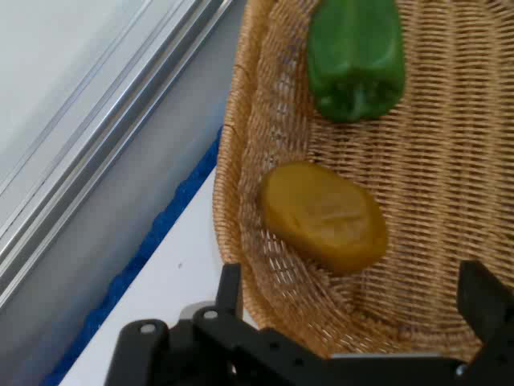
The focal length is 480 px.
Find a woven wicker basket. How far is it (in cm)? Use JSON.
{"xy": [434, 161], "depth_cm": 34.3}
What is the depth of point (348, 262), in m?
0.30
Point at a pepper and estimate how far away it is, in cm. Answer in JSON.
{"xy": [356, 62], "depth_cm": 30.9}
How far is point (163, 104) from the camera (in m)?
0.57
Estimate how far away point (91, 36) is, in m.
0.47
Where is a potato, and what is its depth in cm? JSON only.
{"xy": [322, 213], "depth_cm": 30.1}
